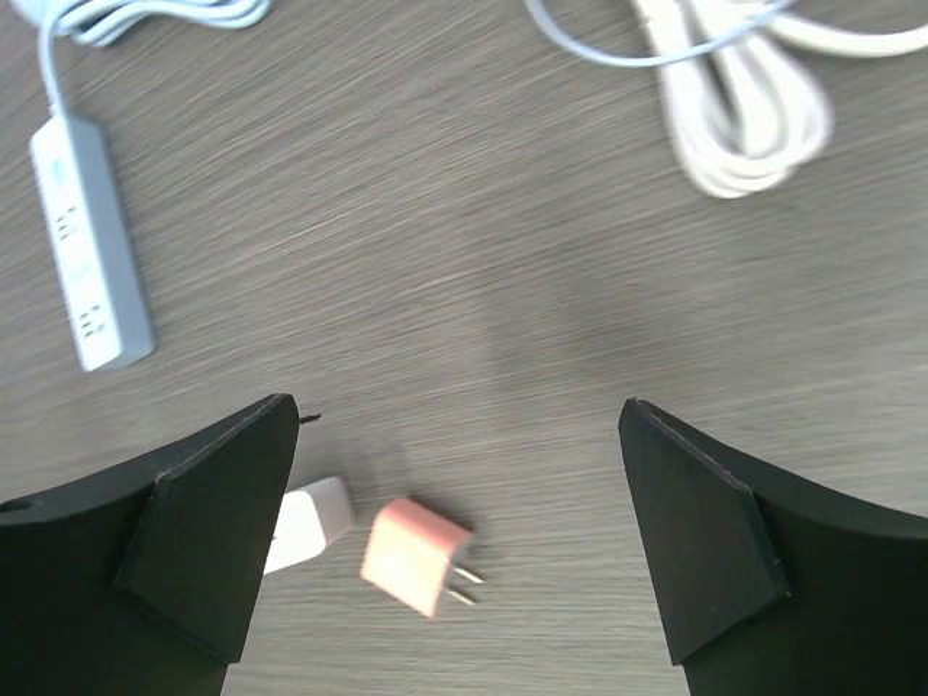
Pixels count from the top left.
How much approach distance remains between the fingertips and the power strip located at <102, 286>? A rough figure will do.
Estimated 0.18 m.
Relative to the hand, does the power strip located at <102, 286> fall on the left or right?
Left!
